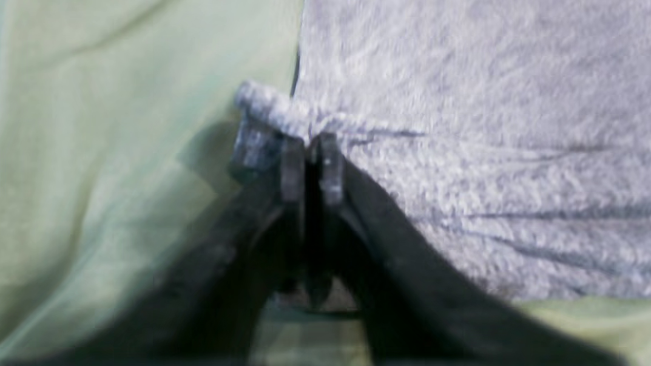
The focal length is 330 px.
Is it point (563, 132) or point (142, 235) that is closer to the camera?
point (142, 235)

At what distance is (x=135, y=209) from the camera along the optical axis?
0.387ft

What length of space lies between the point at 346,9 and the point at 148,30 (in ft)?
0.28

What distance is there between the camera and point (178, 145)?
0.12 m

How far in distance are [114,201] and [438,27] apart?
0.516 ft

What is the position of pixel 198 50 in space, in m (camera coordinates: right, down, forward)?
(-0.052, -0.054, 0.133)

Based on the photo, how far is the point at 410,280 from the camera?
0.06 metres

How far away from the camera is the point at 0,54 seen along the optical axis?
0.383 ft

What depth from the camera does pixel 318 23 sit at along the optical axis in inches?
5.69

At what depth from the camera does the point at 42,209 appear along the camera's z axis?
11.3 cm

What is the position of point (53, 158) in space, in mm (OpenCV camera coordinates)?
(-99, -9, 116)

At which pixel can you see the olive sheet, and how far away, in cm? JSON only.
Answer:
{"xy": [71, 141], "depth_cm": 11.8}

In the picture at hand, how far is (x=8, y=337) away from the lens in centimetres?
10.5

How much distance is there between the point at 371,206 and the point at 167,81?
99 mm

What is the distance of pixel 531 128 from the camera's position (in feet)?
0.52

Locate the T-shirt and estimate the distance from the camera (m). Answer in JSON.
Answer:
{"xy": [495, 141], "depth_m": 0.153}

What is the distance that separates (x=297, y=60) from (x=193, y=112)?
49 millimetres
